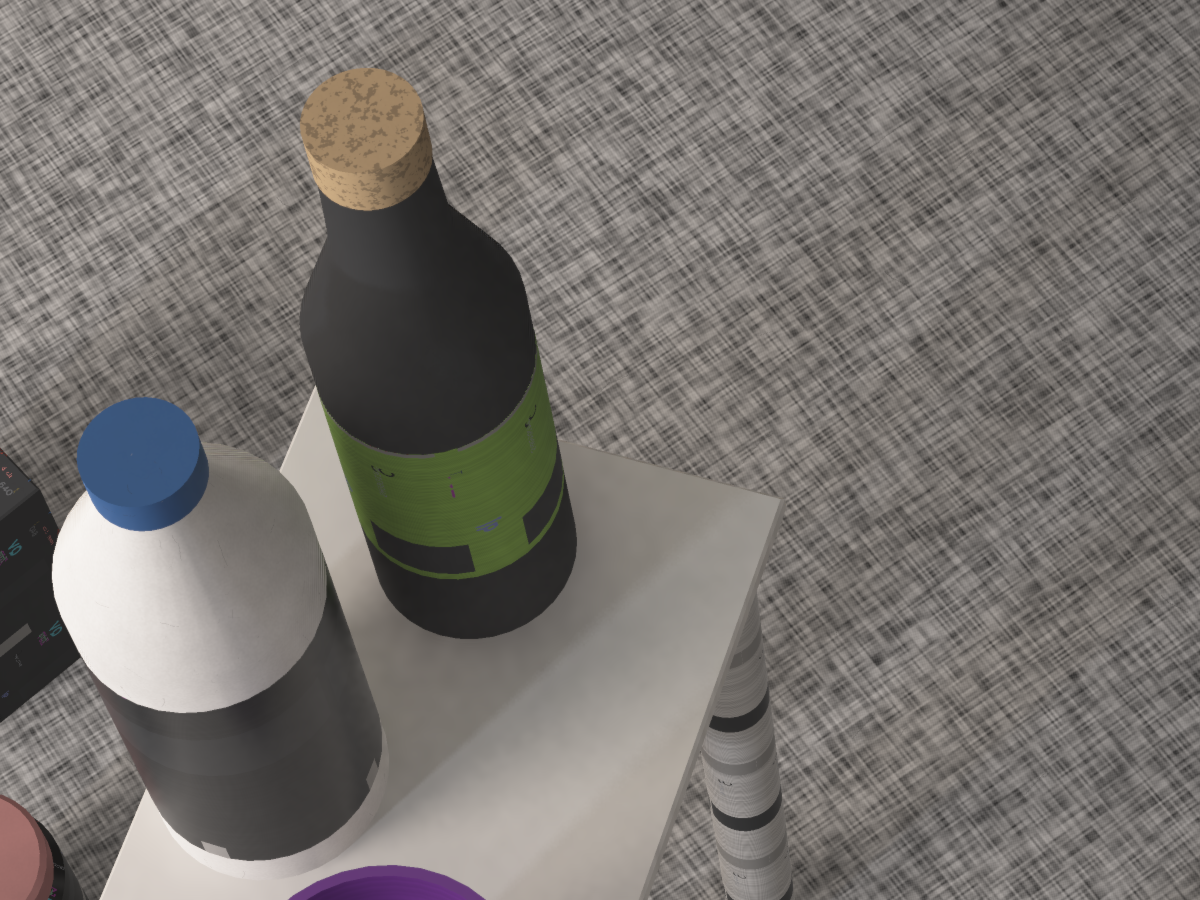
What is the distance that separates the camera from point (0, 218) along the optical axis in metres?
1.543

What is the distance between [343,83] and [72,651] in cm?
55.4

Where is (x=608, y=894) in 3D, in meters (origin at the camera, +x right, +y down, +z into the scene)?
(0.002, 0.124, 1.071)

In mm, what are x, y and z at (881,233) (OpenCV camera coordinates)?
(110, -85, 1503)

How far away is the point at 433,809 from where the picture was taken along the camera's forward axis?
1.088m

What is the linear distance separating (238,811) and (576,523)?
0.148 m

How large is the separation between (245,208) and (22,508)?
0.231m

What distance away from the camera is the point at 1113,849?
1375 millimetres

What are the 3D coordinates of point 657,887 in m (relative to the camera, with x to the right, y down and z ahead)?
(0.021, 0.158, 1.384)

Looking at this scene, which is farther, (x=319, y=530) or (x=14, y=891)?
(x=14, y=891)

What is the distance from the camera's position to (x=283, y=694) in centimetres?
99.0

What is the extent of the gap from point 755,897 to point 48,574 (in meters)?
0.283

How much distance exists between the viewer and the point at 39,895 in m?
1.305

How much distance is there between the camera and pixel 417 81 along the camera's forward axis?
61.23 inches

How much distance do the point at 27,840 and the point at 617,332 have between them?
1.068 ft

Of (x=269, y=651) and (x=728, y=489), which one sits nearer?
(x=269, y=651)

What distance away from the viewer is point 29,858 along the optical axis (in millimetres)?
1307

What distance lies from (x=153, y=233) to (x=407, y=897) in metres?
0.582

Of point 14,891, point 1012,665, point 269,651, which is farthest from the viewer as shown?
point 1012,665

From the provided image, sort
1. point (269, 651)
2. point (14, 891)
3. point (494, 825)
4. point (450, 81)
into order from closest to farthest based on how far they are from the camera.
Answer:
point (269, 651) < point (494, 825) < point (14, 891) < point (450, 81)

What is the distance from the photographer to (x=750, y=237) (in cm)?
150.7

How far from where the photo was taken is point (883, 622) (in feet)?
4.674

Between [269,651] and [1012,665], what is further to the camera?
[1012,665]
